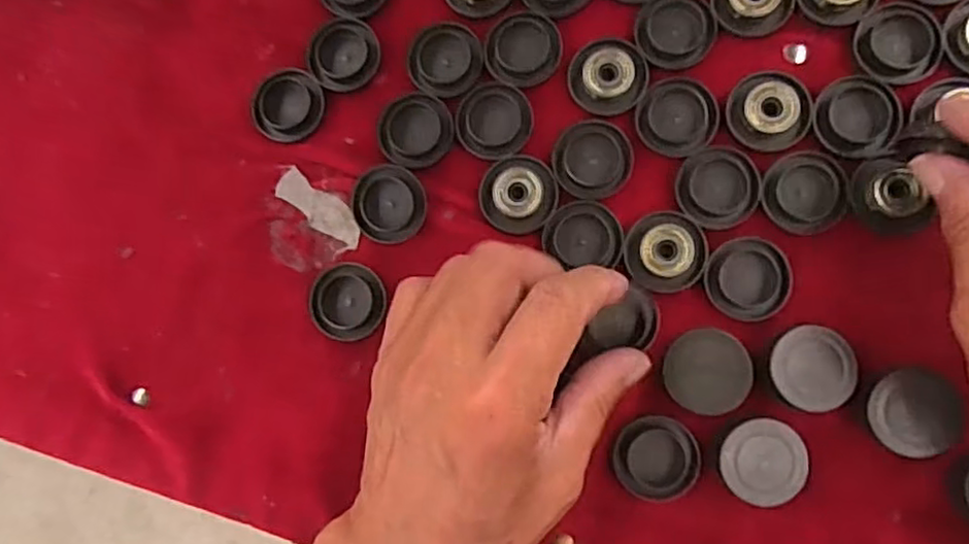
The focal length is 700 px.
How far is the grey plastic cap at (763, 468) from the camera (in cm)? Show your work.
Opposite edges: (718, 462), (809, 462)
Actual size ≈ 3.5 cm
Apparent size = 809 - 718 = 91 px
Depth = focal length · actual size / apparent size = 700 · 3.5 / 91 = 26.9 cm
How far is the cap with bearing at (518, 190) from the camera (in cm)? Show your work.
Opposite edges: (478, 194), (559, 194)
Actual size ≈ 3.4 cm
Apparent size = 559 - 478 = 81 px
Depth = focal length · actual size / apparent size = 700 · 3.4 / 81 = 29.4 cm
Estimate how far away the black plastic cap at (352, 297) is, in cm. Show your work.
Opposite edges: (308, 302), (388, 302)
Actual size ≈ 3.5 cm
Apparent size = 388 - 308 = 80 px
Depth = focal length · actual size / apparent size = 700 · 3.5 / 80 = 30.6 cm
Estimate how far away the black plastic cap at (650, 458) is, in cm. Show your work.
Opposite edges: (610, 459), (701, 459)
Actual size ≈ 3.6 cm
Apparent size = 701 - 610 = 91 px
Depth = focal length · actual size / apparent size = 700 · 3.6 / 91 = 27.7 cm
